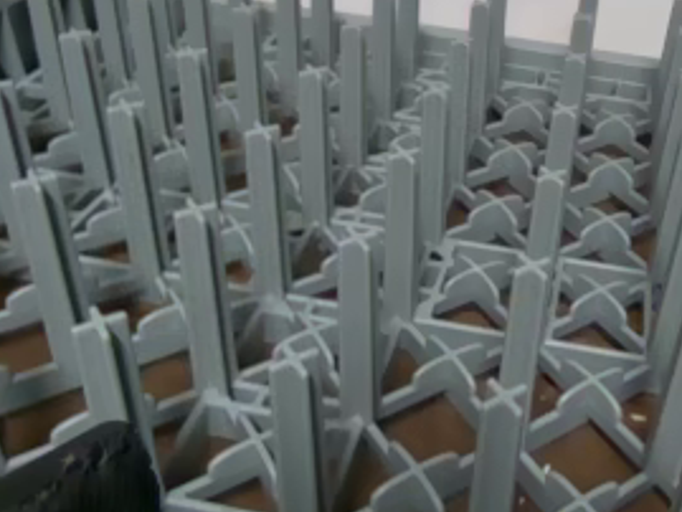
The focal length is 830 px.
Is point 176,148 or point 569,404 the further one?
point 176,148

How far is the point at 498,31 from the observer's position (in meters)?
0.488

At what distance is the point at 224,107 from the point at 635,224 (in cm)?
22.6

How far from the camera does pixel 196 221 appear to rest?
264 mm

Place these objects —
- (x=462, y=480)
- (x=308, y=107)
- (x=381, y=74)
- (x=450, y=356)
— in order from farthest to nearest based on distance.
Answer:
(x=381, y=74) → (x=308, y=107) → (x=450, y=356) → (x=462, y=480)

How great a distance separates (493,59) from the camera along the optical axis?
0.484m

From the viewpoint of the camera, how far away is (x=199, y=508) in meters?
0.269

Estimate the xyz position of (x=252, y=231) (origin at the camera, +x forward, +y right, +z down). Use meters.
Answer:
(0.341, -0.033, -0.010)

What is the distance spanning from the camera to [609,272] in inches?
14.13

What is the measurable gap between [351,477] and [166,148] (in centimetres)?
22.3

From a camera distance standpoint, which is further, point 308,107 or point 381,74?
point 381,74

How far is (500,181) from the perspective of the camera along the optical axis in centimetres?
42.4

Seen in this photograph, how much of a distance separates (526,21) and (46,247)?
0.401 meters

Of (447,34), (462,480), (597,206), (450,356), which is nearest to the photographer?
(462,480)

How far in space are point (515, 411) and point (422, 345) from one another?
125mm

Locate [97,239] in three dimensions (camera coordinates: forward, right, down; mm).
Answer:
(386, -102, -8)

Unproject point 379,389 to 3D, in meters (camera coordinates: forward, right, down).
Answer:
(0.293, 0.014, 0.046)

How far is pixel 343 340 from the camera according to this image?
0.920 feet

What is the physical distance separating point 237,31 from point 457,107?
0.432 ft

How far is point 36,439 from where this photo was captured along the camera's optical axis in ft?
1.041

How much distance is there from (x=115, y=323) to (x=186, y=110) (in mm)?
166

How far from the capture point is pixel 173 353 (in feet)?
1.137

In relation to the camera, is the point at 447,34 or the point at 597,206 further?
the point at 447,34
